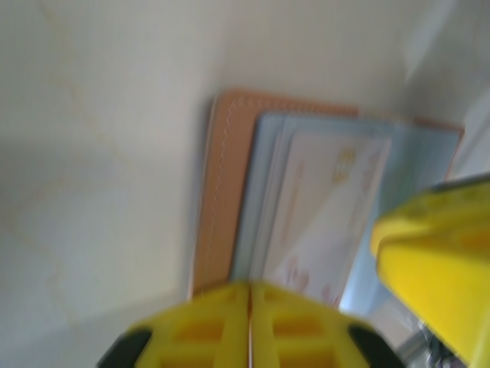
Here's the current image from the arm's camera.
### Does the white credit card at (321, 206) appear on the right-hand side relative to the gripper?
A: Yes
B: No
A

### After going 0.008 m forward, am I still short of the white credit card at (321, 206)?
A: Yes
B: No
A

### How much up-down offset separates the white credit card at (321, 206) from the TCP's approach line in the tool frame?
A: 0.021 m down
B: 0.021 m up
B

